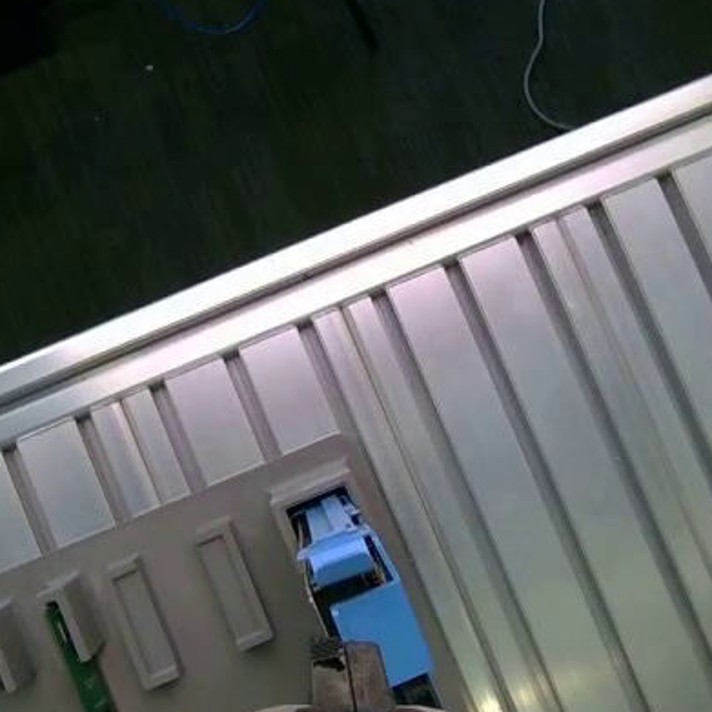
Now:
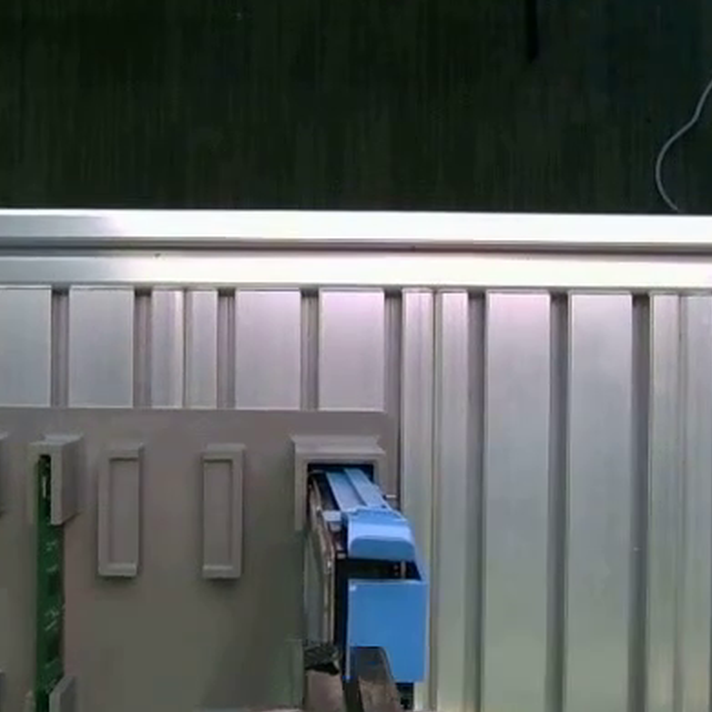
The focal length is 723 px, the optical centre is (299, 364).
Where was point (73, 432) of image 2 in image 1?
[71, 570]
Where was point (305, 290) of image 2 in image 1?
[225, 355]
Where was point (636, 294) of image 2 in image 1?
[518, 234]
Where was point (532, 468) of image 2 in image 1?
[494, 426]
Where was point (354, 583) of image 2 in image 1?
[335, 608]
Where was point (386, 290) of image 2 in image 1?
[297, 324]
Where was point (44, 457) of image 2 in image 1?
[51, 605]
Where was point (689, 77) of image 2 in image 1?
[519, 5]
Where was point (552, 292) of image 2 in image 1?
[443, 263]
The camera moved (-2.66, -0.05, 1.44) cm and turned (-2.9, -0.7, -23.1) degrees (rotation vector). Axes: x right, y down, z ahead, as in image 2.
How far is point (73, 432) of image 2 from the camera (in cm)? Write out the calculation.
Same point in image 1: (71, 570)
Lens distortion: small
Without the rotation = (71, 570) rotated by (2.9, 0.7, 23.1) degrees = (28, 429)
Parallax in x = 28 - 73 = -45 px
Pixels from centre = 28 - 299 = -271 px
Depth = (focal length * move right - pixels from centre * move ahead) / parallax = (723 * (-2.66) - (-271) * 1.44) / (-45) = (-1923.18 - (-390.24)) / (-45) = -1532.94 / (-45) = 34.1 cm
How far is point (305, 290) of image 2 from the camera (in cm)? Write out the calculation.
Same point in image 1: (225, 355)
Lens distortion: small
Without the rotation = (225, 355) rotated by (2.9, 0.7, 23.1) degrees = (250, 293)
Parallax in x = 250 - 305 = -55 px
Pixels from centre = 250 - 299 = -49 px
Depth = (focal length * move right - pixels from centre * move ahead) / parallax = (723 * (-2.66) - (-49) * 1.44) / (-55) = (-1923.18 - (-70.56)) / (-55) = -1852.62 / (-55) = 33.7 cm
